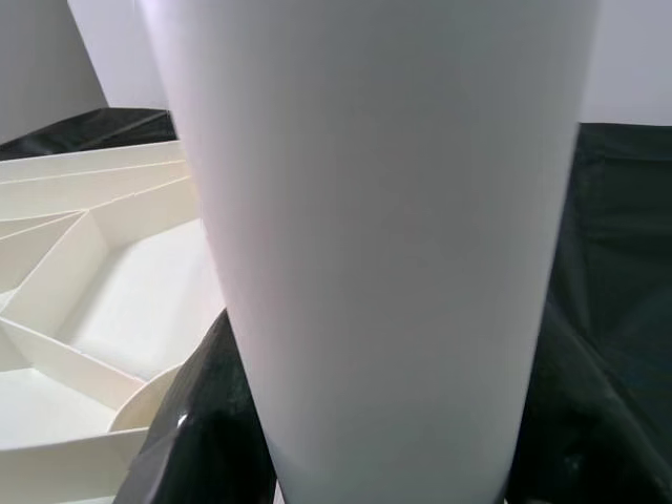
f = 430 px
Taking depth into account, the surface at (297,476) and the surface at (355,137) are 0.05 metres apart.
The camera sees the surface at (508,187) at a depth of 0.05 metres.
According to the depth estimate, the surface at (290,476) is 0.06 metres from the camera.
